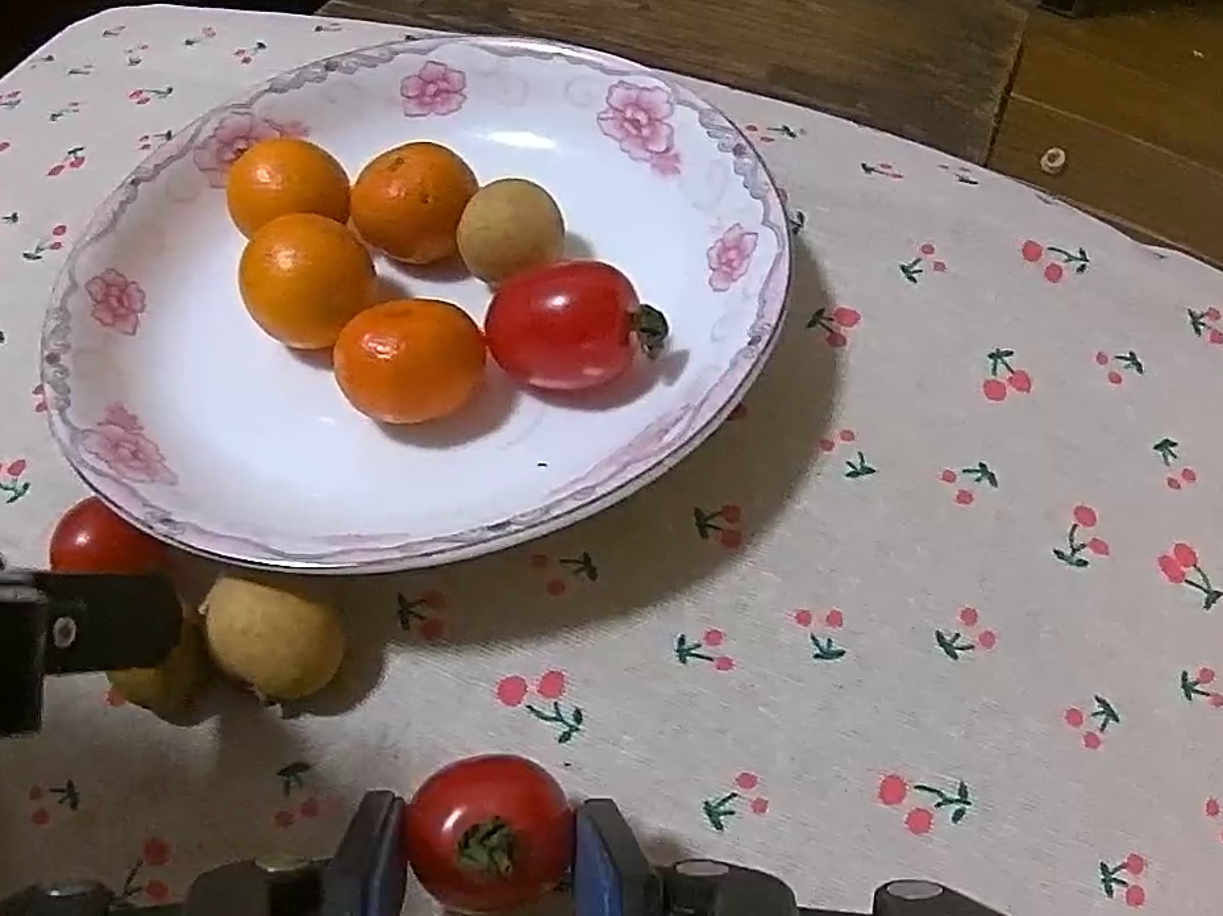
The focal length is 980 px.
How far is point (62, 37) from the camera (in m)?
0.375
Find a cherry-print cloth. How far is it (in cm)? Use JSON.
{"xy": [1065, 534], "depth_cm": 19.8}
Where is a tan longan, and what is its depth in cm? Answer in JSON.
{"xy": [510, 228], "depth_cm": 23.2}
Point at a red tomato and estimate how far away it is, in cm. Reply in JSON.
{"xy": [562, 324], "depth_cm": 21.0}
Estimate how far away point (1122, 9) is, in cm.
70.8
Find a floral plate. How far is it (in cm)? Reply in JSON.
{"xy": [159, 413], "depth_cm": 23.6}
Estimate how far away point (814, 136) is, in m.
0.256
